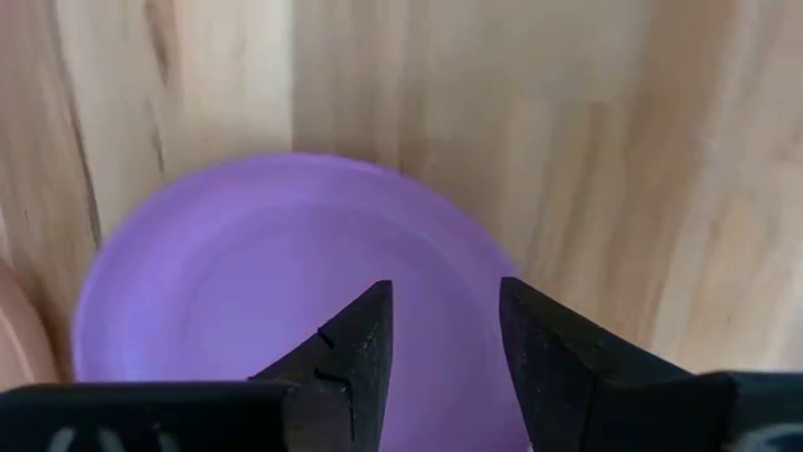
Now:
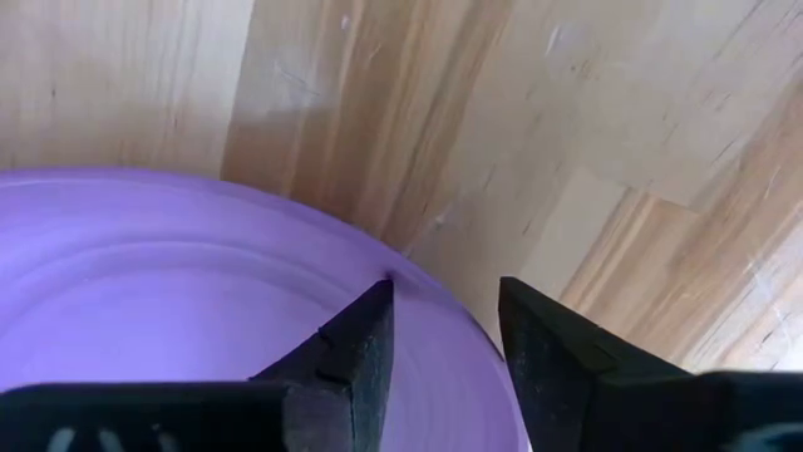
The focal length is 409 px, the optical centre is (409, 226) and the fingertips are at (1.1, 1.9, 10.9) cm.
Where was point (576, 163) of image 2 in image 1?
[512, 98]
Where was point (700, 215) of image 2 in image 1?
[628, 110]
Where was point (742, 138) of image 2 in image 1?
[636, 44]
